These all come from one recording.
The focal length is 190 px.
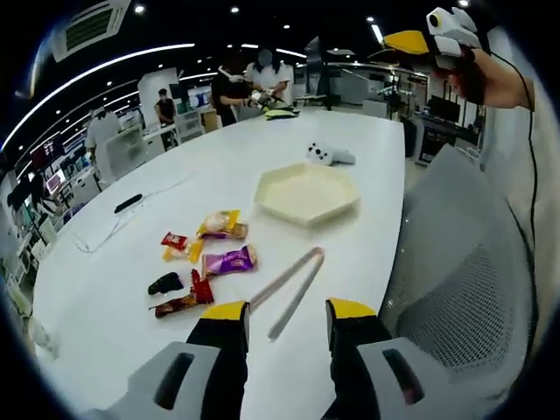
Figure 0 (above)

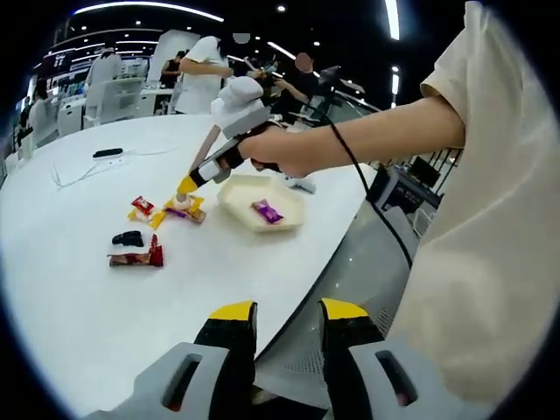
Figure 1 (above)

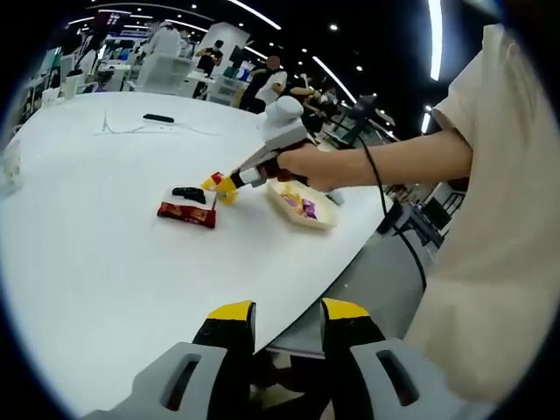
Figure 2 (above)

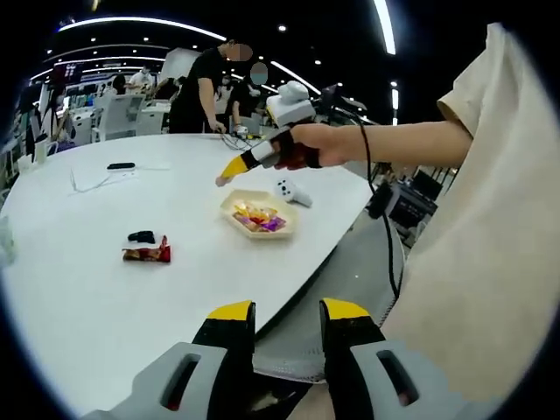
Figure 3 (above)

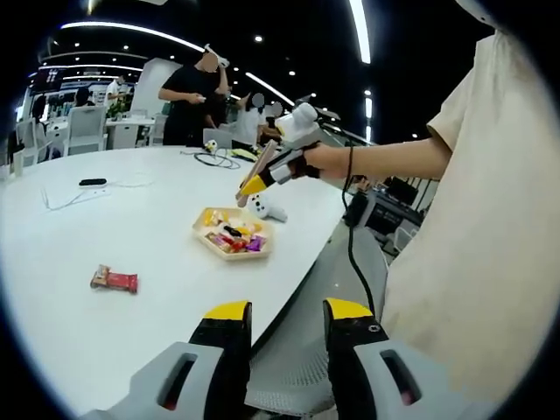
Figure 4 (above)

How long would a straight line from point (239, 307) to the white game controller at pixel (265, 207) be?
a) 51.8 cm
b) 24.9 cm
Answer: a
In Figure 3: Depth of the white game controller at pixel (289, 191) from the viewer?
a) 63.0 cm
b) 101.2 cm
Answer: a
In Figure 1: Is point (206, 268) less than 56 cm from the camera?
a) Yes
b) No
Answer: a
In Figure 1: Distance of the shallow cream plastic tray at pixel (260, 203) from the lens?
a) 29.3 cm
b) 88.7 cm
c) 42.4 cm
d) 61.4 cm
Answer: c
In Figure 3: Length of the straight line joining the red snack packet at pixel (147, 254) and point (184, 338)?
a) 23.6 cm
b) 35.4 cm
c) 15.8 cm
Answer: c
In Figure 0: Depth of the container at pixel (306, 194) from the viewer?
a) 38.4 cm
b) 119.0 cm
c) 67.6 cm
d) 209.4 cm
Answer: a
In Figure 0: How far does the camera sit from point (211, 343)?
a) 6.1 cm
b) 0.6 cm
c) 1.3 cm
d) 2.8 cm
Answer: a
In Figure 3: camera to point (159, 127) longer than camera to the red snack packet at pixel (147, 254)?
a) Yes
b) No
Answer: a
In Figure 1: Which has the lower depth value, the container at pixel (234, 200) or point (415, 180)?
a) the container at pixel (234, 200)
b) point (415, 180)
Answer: a
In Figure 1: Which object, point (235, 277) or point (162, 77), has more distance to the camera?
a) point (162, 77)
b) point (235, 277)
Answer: a
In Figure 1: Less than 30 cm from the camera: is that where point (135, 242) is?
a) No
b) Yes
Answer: b
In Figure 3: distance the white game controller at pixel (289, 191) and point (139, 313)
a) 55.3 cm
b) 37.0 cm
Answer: a
